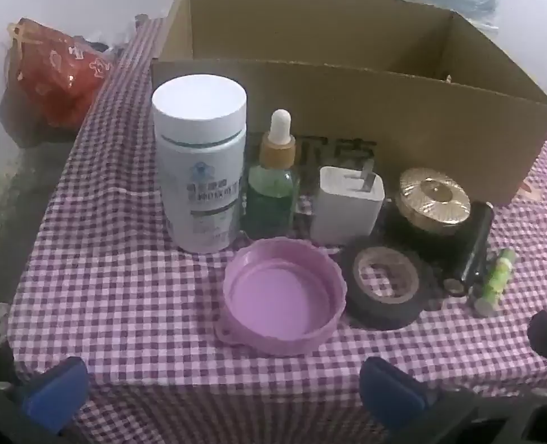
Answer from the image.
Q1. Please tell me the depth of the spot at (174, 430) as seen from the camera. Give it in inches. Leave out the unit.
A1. 10

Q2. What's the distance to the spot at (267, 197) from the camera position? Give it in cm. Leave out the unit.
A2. 27

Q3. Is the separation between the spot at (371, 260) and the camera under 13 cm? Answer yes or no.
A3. No

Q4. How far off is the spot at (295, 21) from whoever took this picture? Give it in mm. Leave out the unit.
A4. 448

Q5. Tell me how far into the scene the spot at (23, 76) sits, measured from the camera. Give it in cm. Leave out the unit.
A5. 92

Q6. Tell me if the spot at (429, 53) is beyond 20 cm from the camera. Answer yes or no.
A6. Yes

